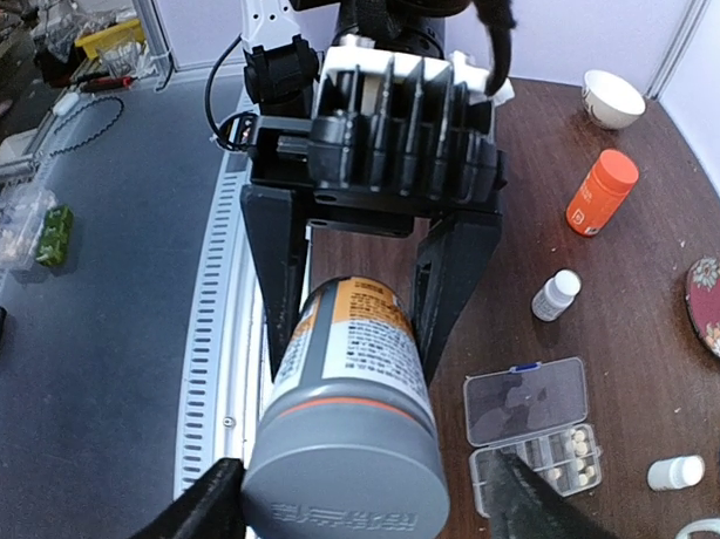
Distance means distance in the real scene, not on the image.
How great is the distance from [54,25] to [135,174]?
78.3 centimetres

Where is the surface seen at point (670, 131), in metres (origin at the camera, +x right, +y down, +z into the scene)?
(0.602, -0.266, 0.576)

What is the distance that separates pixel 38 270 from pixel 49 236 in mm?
53

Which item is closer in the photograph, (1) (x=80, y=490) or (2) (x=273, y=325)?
(2) (x=273, y=325)

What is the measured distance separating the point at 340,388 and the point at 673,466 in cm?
39.8

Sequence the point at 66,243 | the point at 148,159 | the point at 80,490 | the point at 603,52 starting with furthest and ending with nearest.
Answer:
the point at 603,52 > the point at 148,159 > the point at 66,243 > the point at 80,490

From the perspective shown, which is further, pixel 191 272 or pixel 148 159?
pixel 148 159

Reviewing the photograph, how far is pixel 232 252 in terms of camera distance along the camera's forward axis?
437 mm

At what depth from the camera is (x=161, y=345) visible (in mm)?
383

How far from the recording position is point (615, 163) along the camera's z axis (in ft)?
1.223

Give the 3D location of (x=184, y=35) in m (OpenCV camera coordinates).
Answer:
(-0.316, -0.420, 0.583)

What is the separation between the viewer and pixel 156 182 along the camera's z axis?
49.4 centimetres

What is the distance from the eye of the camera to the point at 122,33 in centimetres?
63.7

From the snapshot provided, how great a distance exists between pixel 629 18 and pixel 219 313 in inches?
33.75

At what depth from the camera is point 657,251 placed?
0.442 meters

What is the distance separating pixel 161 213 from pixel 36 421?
306 mm

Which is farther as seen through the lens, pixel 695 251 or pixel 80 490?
pixel 695 251

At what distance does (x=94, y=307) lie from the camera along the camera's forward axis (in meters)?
0.402

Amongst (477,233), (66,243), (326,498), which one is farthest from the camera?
(66,243)

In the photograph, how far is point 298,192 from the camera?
14.6cm

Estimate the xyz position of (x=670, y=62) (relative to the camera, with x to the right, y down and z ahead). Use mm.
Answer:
(655, -436, 581)

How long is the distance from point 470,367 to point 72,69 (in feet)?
3.381

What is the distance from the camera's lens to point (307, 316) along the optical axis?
0.144 m
